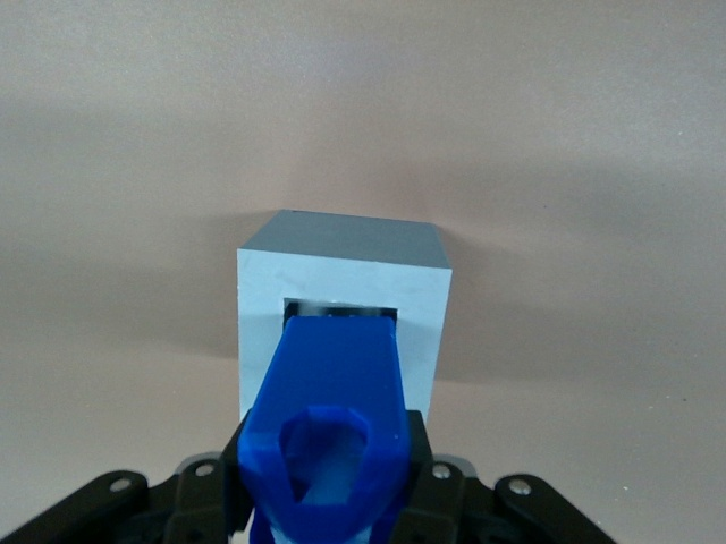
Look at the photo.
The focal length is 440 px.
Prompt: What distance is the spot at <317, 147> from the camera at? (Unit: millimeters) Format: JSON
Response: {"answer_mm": 243}

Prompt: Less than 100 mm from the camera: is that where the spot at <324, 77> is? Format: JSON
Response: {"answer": false}

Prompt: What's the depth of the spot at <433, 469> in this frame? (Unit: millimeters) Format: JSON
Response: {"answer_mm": 106}

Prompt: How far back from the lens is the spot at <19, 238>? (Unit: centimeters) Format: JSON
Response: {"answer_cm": 26.5}

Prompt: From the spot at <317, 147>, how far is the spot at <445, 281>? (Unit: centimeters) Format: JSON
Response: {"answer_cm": 11.2}

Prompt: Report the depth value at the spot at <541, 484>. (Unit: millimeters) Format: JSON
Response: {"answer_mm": 98}

